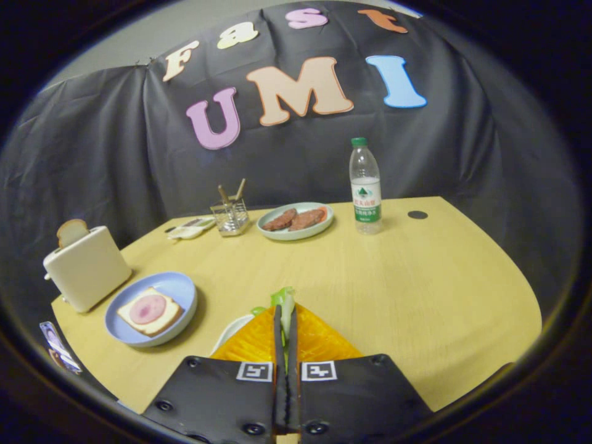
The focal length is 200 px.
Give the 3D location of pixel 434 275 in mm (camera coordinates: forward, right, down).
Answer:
(265, 230, 97)

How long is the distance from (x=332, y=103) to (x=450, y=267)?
2.280ft

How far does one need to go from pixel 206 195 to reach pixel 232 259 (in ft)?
2.090

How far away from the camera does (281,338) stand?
95 millimetres

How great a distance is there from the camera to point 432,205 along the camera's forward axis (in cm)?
54.0

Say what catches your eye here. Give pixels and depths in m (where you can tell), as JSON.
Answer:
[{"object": "cream toaster", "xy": [87, 268]}, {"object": "pale green leafy greens", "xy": [283, 297]}, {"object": "light blue round plate", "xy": [177, 287], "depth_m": 0.311}]

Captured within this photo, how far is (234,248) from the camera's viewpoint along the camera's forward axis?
0.476 meters

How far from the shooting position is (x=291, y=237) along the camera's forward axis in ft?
1.480

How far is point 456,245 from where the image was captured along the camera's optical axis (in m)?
0.318

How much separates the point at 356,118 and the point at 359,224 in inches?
18.84

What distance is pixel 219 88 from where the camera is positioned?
674mm

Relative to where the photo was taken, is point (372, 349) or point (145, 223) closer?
point (372, 349)

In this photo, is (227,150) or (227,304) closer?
(227,304)

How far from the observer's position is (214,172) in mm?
866

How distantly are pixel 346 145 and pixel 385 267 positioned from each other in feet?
1.800

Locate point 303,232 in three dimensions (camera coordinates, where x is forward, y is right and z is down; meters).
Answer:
(0.447, 0.017, 0.026)

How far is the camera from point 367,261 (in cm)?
34.5

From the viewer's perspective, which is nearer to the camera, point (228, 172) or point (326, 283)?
point (326, 283)
